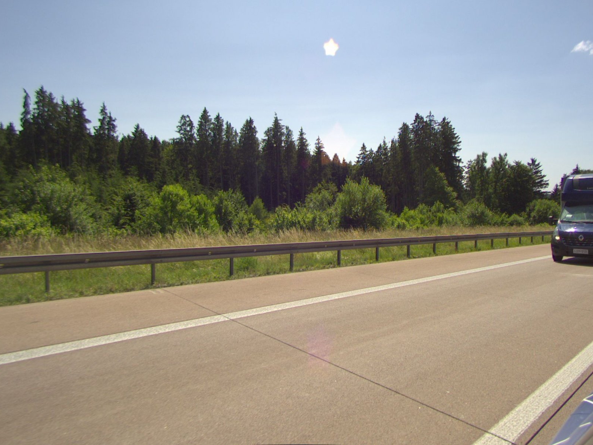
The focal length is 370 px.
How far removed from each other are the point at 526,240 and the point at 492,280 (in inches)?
682

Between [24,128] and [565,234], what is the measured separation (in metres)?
96.3

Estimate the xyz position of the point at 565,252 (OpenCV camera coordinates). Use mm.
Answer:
(9646, 1038, 13129)

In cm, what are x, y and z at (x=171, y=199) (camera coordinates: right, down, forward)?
(-1002, -179, 2963)

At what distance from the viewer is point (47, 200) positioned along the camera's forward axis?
24.1m

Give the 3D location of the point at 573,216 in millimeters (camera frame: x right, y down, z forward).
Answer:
(10262, -238, 13547)

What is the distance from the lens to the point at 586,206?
47.0 ft

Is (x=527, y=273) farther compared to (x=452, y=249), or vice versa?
(x=452, y=249)

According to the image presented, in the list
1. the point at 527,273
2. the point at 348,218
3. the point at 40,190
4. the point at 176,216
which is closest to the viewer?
the point at 527,273

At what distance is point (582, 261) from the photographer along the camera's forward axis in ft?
42.2

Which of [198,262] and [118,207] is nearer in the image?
[198,262]

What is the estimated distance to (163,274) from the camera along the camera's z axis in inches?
356

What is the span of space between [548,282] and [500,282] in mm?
1243

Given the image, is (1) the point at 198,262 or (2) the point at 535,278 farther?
(1) the point at 198,262

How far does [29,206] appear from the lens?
27.7 m

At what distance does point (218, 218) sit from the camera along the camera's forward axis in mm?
36414

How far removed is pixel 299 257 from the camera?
43.1 feet

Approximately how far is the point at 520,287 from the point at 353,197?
31.5 meters

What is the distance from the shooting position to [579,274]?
9794 millimetres

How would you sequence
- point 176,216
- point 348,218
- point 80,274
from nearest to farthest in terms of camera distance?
1. point 80,274
2. point 176,216
3. point 348,218

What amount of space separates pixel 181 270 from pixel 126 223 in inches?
915

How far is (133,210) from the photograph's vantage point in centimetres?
3133

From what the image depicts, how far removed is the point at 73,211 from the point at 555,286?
1024 inches
